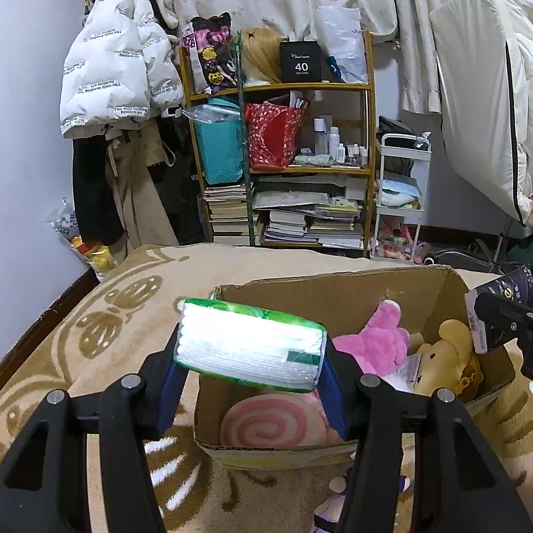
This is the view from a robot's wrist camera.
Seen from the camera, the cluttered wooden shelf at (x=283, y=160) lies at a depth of 92.6 centimetres.
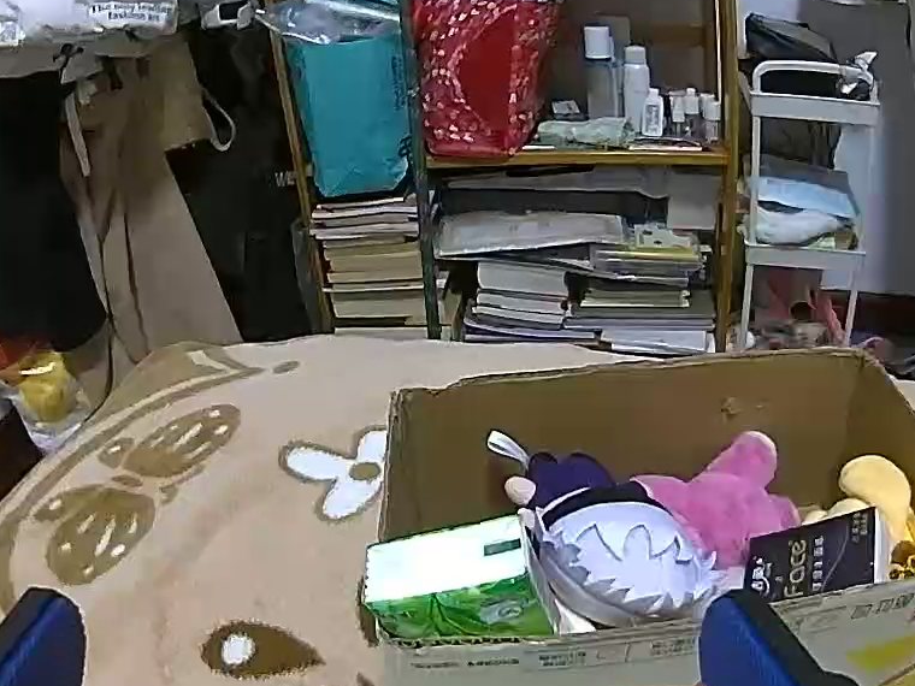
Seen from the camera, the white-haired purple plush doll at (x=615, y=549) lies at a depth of 25.0 centimetres.
